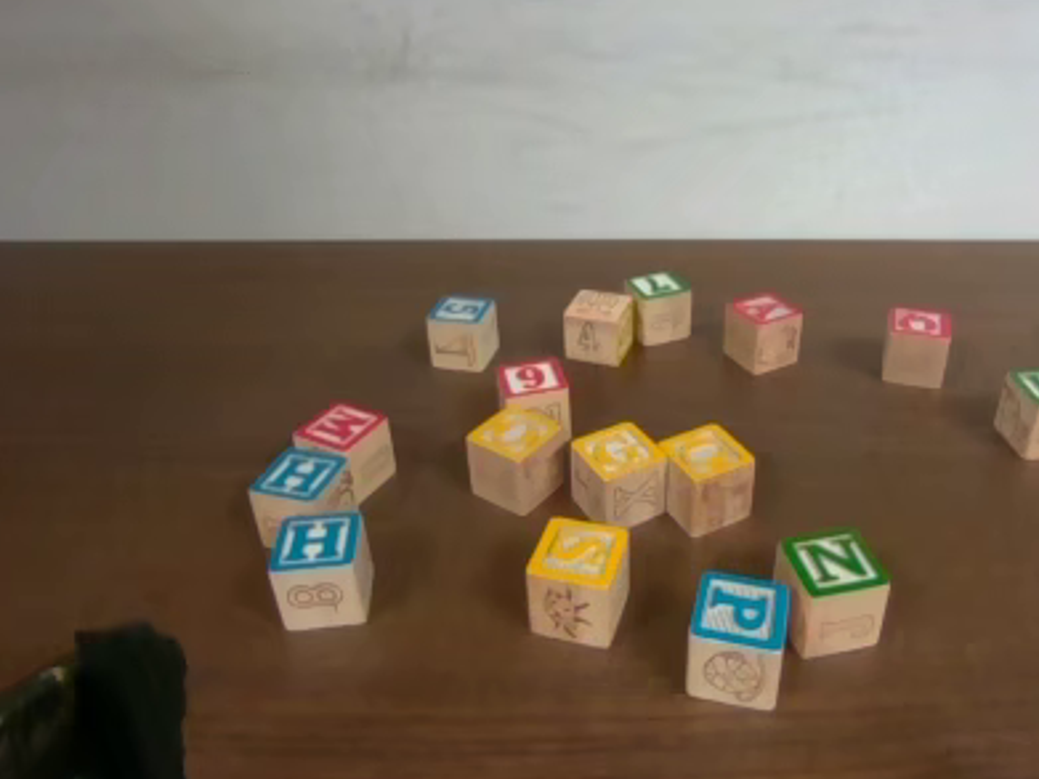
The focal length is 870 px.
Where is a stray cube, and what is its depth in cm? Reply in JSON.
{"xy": [740, 631], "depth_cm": 27.7}
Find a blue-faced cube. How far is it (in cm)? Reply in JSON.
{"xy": [320, 554], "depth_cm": 30.6}
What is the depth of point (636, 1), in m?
0.546
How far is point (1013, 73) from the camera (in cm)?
55.9
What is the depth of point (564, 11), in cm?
55.0
